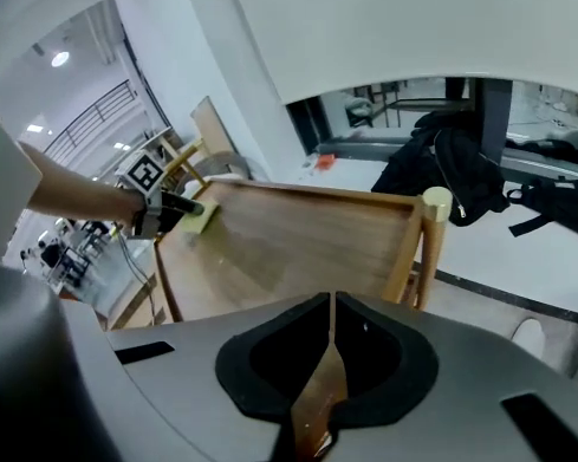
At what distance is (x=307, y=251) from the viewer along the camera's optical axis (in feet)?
0.713

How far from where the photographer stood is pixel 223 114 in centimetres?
86.6

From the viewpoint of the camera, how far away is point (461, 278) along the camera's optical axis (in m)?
0.482

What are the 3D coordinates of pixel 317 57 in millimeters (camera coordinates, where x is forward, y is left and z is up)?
(458, -66, 613)

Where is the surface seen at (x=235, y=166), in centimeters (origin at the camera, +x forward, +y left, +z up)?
(104.3, 33.1, 38.1)

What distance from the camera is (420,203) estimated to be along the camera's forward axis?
15.0cm

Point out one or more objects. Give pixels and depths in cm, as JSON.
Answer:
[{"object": "cloth", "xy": [200, 218], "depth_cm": 41.2}]

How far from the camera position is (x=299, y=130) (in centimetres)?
91.8

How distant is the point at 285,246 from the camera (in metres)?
0.242

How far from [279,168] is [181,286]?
0.786 m

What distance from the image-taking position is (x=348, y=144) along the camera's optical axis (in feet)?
2.827

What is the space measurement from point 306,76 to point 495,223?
0.846 meters

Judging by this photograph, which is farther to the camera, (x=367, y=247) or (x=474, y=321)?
(x=474, y=321)

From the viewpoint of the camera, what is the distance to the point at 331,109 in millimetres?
964

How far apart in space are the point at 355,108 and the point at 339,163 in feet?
2.509

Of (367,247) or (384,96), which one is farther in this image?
(384,96)

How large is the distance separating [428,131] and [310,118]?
27.19 inches

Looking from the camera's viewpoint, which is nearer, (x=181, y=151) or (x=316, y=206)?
(x=316, y=206)
